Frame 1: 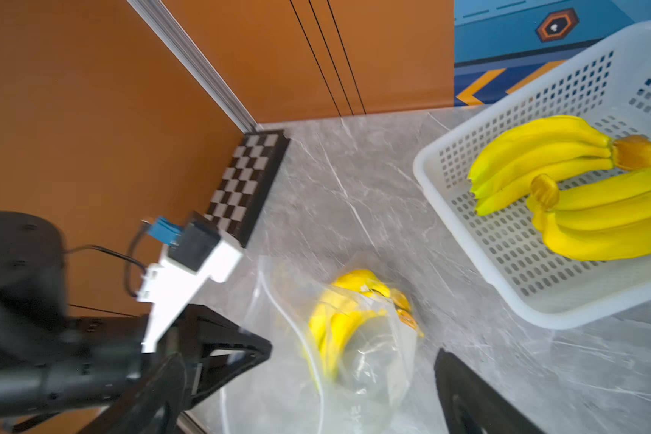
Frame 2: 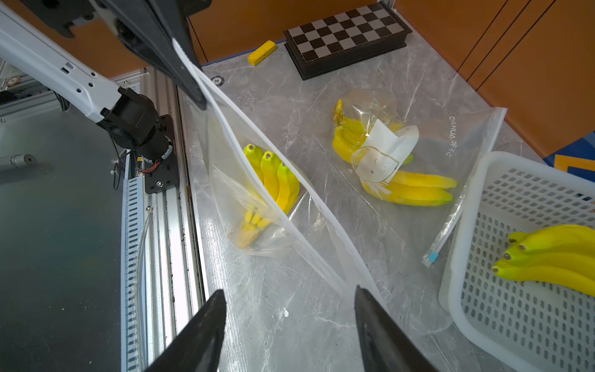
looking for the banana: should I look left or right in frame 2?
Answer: right
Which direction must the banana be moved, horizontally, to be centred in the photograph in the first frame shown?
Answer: left
